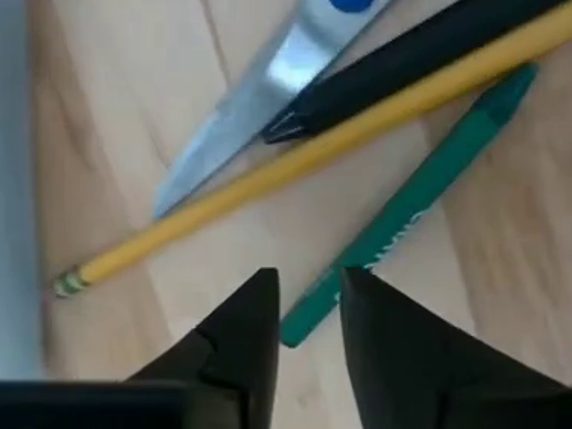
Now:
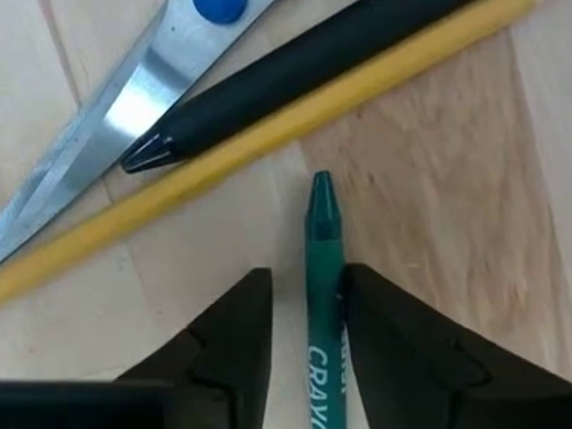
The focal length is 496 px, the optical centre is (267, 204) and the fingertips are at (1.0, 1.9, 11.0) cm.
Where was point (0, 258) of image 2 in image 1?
[164, 210]
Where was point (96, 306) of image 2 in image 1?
[233, 249]
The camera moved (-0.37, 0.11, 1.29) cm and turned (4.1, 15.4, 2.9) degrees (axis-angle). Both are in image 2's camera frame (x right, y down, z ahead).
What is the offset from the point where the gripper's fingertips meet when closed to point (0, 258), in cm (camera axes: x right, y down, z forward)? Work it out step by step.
Match in image 1: (164, 210)
Lens distortion: small
With the camera's turn undone = (164, 210) rotated by (-4.1, -15.4, -2.9) degrees = (14, 258)
Shift in x = 14 - 0 = 14 px
Pixels from centre = 14 - 267 = -253 px
Depth = (focal length * move right - pixels from centre * move ahead) / shift = (496 * (-0.37) - (-253) * 1.29) / 14 = (-183.52 - (-326.37)) / 14 = 142.85 / 14 = 10.2 cm
Right of the camera = (x - centre x) * depth / focal length = (0 - 267) * 10.2 / 496 = -5.5 cm
Down from the camera = (y - centre y) * depth / focal length = (258 - 204) * 10.2 / 496 = 1.1 cm
From the fingertips = (right, down, depth) - fingertips = (-5.5, 1.1, 10.2) - (1.0, 1.9, 11.0) = (-6.5, -0.8, -0.8) cm
Between the fingers? no
